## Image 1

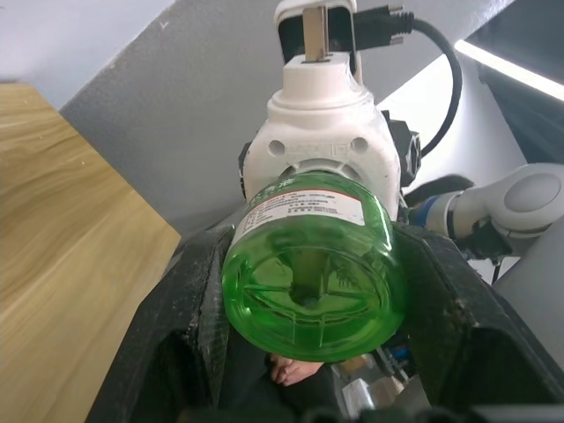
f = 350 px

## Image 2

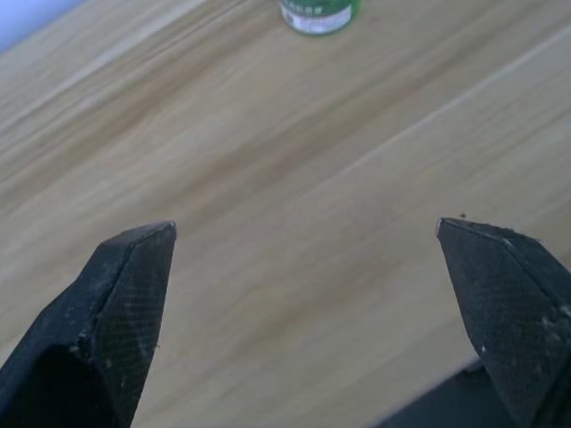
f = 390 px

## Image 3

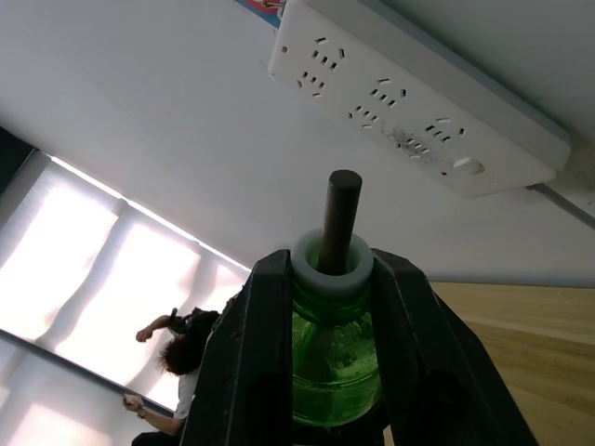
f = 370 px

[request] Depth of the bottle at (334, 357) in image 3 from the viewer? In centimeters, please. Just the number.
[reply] 9.7
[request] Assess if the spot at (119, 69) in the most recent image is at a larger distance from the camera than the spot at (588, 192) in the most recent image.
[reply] yes
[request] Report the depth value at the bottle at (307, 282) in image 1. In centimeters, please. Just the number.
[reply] 7.9
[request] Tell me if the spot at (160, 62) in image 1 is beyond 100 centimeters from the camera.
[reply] no
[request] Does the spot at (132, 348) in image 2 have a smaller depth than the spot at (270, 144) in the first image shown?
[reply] yes
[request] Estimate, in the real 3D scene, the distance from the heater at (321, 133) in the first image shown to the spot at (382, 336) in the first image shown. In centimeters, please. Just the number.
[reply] 6.3
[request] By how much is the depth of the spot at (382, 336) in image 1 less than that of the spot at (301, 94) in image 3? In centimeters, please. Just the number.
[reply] 16.5
